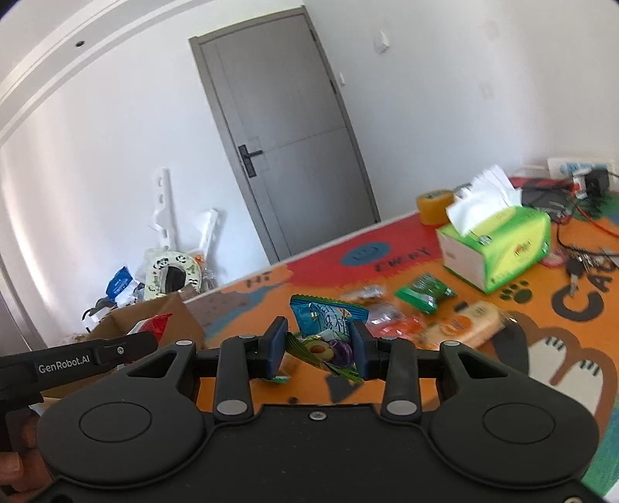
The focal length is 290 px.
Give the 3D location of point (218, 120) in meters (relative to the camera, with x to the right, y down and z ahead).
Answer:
(-0.663, -0.898, 1.704)

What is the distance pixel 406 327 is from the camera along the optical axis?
26.7 centimetres

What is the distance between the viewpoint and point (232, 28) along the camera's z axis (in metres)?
1.510

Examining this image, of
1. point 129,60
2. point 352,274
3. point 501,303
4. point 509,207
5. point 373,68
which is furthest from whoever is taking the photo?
point 129,60

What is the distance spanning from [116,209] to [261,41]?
1.567 meters

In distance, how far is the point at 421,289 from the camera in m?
0.300

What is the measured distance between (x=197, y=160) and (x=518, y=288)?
1921 millimetres

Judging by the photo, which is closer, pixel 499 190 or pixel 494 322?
pixel 494 322

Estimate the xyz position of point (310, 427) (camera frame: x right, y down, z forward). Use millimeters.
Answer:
(-1, 35, 52)

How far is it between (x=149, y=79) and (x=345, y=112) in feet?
4.709

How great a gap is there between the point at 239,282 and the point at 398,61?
42.75 inches

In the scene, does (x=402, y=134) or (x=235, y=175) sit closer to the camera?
(x=402, y=134)

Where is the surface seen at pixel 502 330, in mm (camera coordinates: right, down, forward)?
(180, 73, 233)

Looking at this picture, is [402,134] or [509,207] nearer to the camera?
[509,207]

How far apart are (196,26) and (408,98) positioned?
5.304 ft

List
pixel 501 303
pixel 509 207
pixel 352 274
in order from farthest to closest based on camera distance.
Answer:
pixel 352 274
pixel 509 207
pixel 501 303

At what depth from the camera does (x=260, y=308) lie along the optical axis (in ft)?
1.493

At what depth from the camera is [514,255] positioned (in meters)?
0.277

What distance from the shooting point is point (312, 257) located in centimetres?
59.0

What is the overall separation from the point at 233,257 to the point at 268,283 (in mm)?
1520

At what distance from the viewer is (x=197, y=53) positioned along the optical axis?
1518mm

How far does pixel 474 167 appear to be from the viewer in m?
0.879

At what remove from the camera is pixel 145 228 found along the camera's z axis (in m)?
1.788
